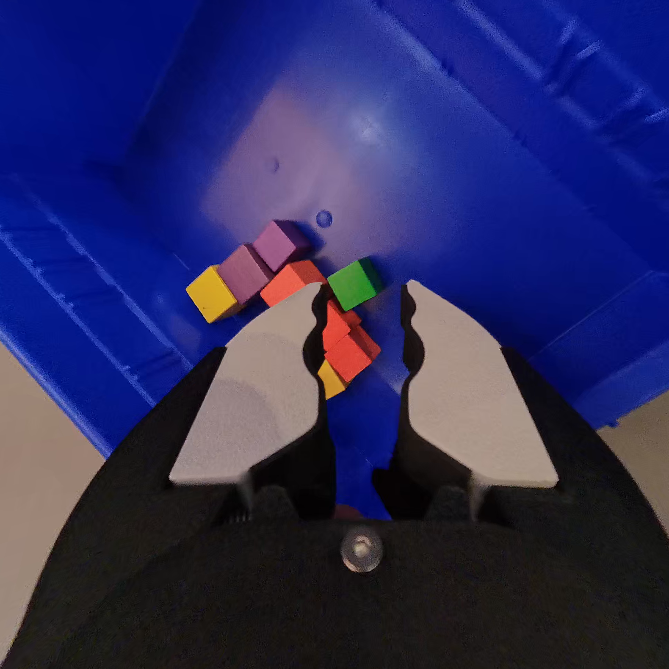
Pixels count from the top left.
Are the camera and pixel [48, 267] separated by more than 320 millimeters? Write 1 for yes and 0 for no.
0

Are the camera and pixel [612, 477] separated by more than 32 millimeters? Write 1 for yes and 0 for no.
1

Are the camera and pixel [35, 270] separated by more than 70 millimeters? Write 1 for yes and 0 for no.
1

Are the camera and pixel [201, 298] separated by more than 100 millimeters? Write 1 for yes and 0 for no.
1

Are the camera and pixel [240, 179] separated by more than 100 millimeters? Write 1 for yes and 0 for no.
1

